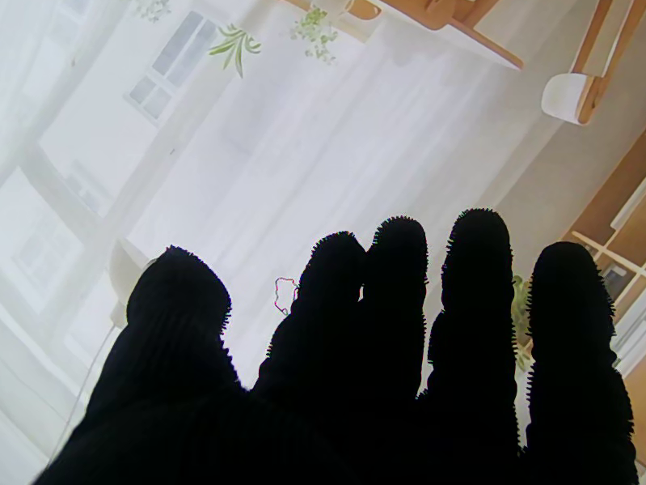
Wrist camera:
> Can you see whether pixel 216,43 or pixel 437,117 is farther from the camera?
Pixel 216,43
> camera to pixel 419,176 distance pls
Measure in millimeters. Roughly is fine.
445 mm
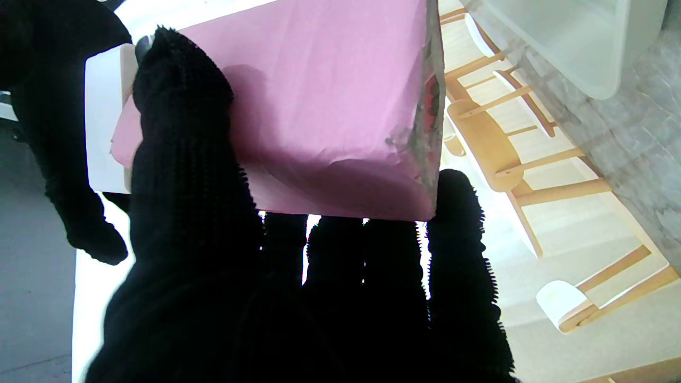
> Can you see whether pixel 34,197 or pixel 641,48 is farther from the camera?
Pixel 34,197
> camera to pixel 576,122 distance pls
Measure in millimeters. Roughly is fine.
364 mm
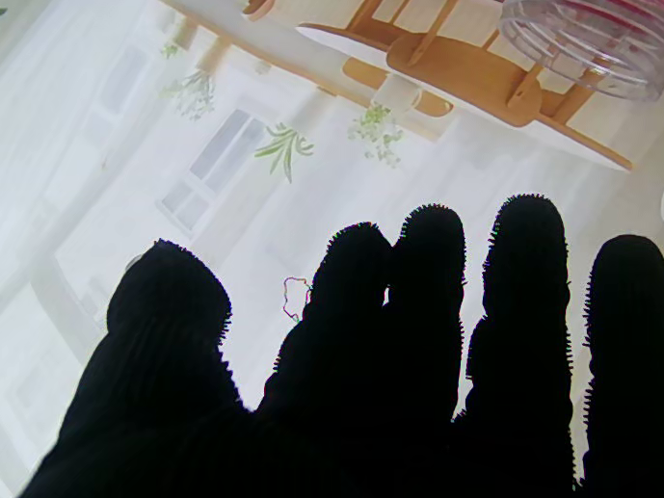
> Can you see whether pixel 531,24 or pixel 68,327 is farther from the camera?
Pixel 68,327
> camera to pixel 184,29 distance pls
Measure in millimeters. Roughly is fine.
708 mm
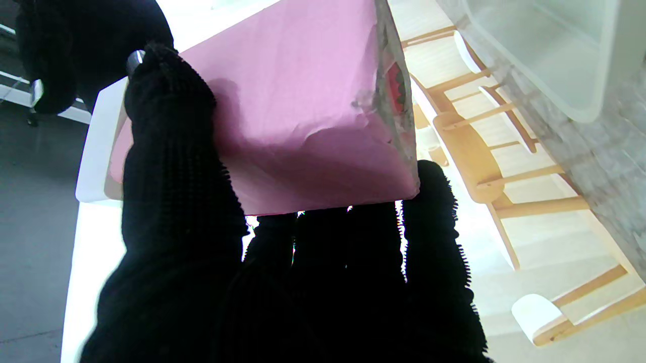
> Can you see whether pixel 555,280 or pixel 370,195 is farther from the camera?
Pixel 555,280
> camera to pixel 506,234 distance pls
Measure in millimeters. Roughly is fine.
367 mm
